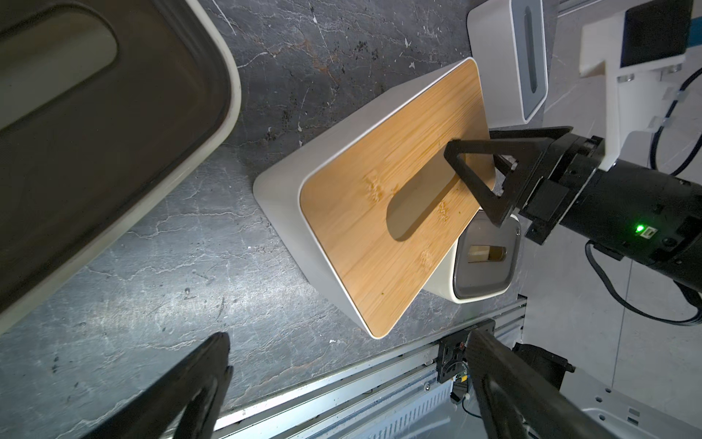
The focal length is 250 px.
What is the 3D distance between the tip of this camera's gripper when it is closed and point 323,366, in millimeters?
210

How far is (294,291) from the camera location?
9.48 inches

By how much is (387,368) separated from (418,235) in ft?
0.77

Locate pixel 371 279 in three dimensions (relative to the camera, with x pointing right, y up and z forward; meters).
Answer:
(0.014, -0.043, 0.165)

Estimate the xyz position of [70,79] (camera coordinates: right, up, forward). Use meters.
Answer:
(-0.111, 0.048, 0.097)

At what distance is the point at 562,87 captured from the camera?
0.64m

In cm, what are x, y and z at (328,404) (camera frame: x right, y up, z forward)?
(-2.5, -20.8, 28.0)

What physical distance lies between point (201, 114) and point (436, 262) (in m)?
0.19

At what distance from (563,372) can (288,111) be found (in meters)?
0.47

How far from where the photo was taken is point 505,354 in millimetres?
77

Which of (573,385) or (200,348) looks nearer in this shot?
(200,348)

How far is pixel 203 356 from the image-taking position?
0.266ft

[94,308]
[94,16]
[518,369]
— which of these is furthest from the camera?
[94,308]

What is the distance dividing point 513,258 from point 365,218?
0.36 m

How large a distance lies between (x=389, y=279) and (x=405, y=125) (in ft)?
0.34

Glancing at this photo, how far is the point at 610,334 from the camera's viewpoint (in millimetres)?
543

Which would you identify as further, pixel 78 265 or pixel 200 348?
pixel 78 265

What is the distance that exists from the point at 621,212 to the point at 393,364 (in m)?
0.30

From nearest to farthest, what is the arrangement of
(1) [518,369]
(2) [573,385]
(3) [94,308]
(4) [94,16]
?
(1) [518,369] < (4) [94,16] < (3) [94,308] < (2) [573,385]

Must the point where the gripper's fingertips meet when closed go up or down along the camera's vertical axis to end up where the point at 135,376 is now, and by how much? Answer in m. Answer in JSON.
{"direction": "down", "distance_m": 0.059}

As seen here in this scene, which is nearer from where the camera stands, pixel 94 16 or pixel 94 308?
pixel 94 16

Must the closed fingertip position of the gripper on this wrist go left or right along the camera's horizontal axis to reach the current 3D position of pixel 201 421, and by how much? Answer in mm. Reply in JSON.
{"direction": "left", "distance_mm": 49}

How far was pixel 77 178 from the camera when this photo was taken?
101 millimetres

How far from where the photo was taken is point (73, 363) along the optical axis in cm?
15.3

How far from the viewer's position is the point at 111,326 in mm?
162

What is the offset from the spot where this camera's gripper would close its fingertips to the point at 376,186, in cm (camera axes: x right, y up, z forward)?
(1.7, 6.5, 6.5)

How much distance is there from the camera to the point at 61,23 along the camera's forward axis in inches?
3.75
